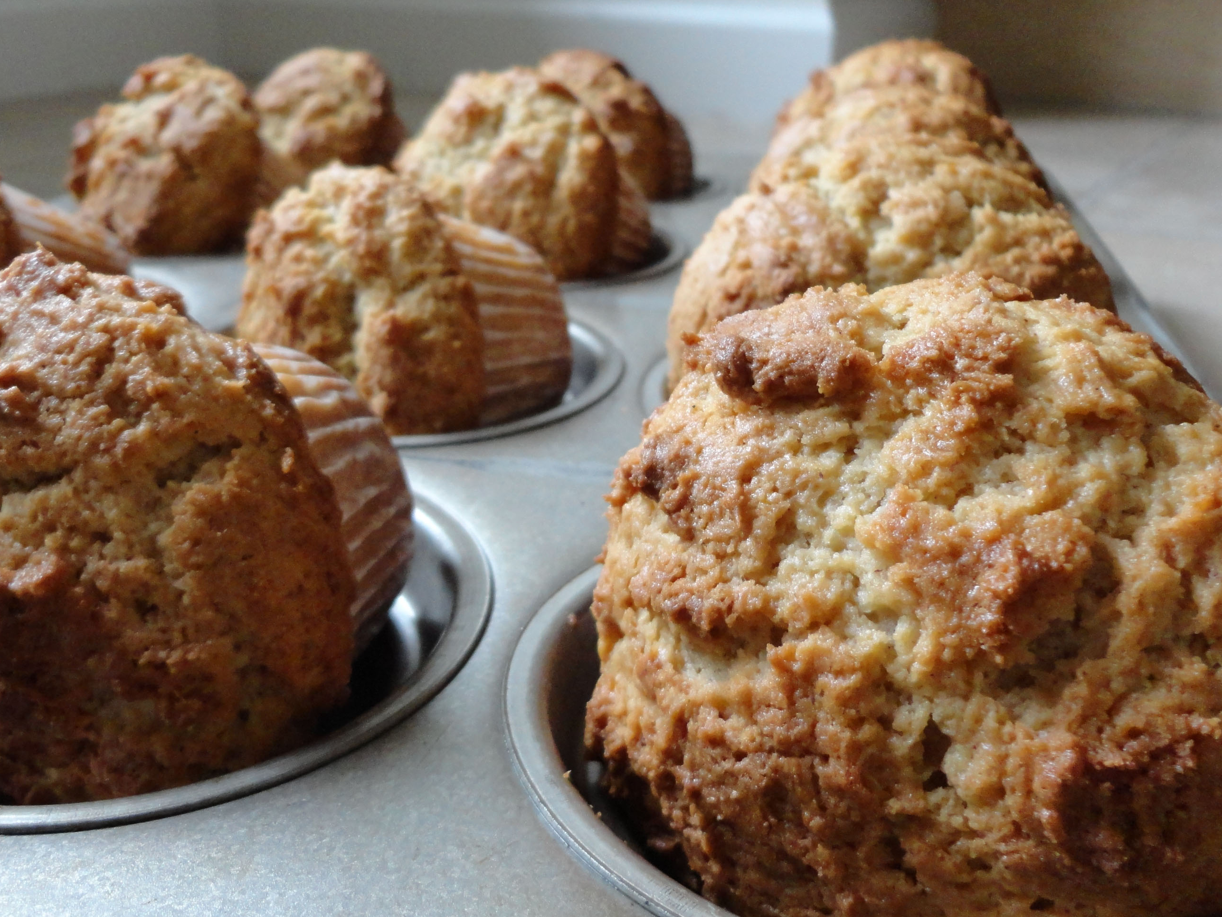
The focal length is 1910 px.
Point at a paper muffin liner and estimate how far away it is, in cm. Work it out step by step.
Pixel: (354, 480)
Endpoints: (301, 353), (380, 631)
Size in pixels = sqrt((380 - 301)**2 + (631 - 353)**2) = 289 px
True size ~ 3.6 cm
Depth = focal length * true size / size in pixels = 1910 * 3.6 / 289 = 23.8 cm
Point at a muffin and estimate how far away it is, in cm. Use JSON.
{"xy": [960, 634], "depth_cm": 17.7}
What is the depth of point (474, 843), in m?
0.196
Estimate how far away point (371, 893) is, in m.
0.189
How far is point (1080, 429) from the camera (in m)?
0.183
